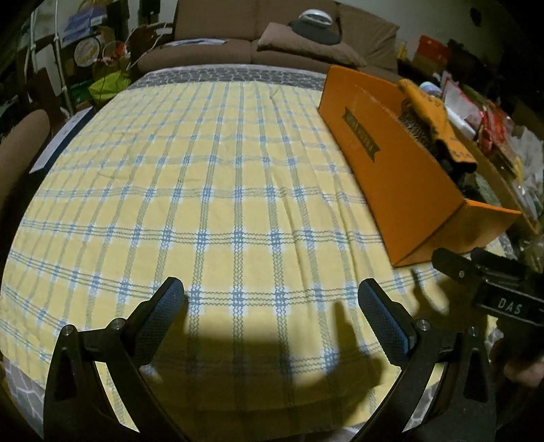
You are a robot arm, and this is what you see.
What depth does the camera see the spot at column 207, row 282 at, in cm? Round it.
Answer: 14
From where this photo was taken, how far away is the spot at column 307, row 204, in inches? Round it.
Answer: 7
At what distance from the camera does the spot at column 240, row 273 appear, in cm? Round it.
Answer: 14
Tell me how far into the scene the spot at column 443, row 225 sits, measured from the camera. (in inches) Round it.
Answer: 4
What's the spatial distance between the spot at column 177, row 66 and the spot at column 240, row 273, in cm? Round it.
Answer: 110
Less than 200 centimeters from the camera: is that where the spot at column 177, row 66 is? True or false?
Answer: true
